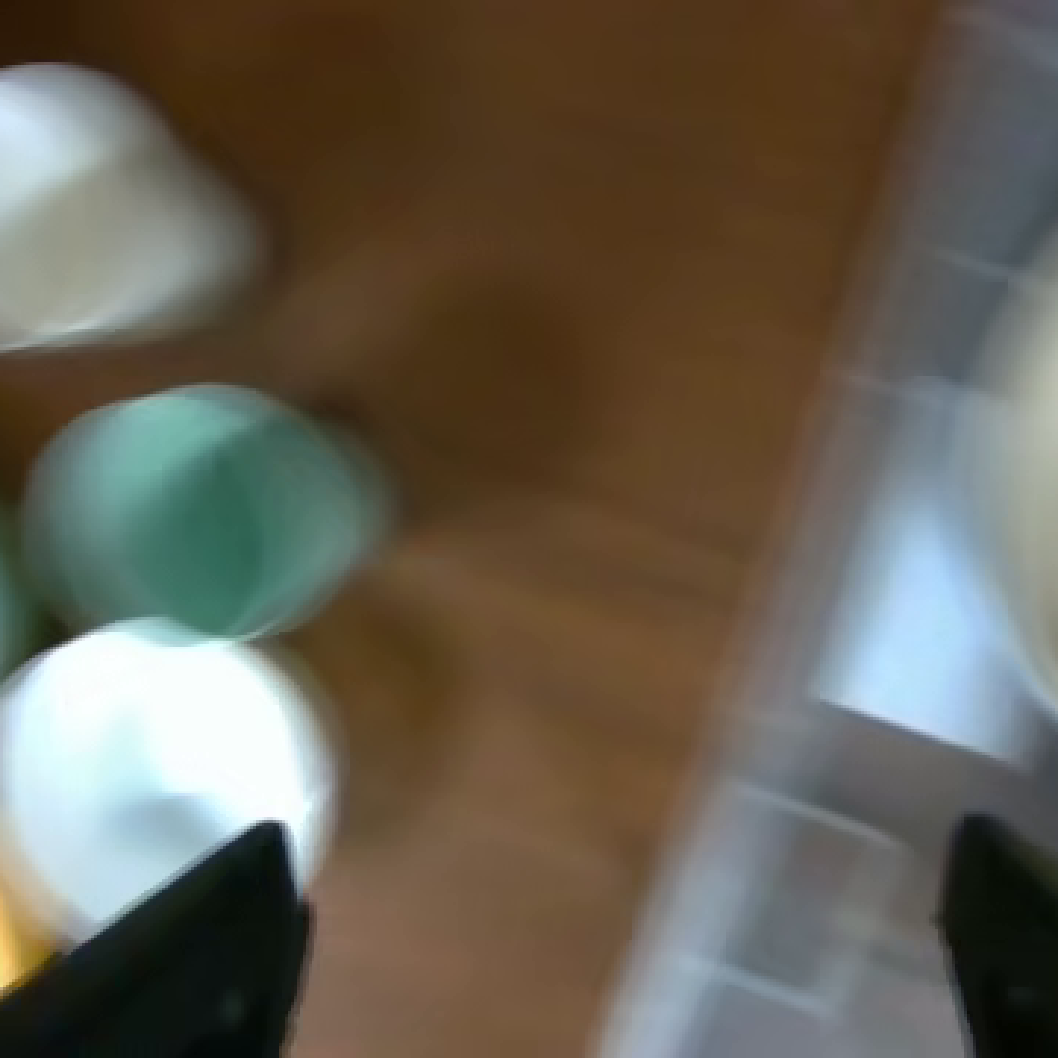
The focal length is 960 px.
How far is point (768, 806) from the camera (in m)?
0.358
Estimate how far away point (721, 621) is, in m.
0.353
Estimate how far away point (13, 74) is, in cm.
34.9
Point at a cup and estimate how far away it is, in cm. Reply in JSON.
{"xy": [210, 504], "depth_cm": 30.2}
